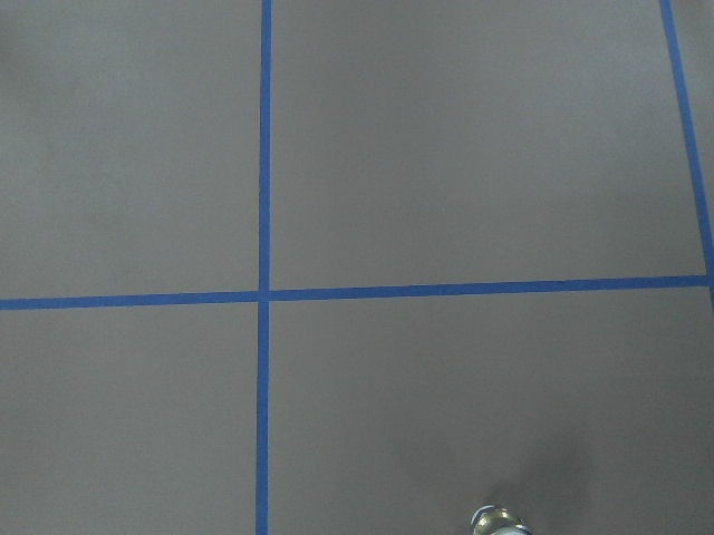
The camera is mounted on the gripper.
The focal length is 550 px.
Say which is nearer to the lens: the point at (308,501) or the point at (237,21).
=> The point at (308,501) is closest.
I'd like the distance from the camera to the point at (60,45). No need to be exact.
=> 53 cm, roughly.
How much is the distance from the point at (483,463) to the point at (175,171)? No need to be exact.
=> ~38 cm
How much distance separates the camera from the point at (175,171)? No need to be exact.
=> It's 51 cm away.
Quick one: depth of the point at (483,463)? No need to be exact.
=> It's 45 cm away.
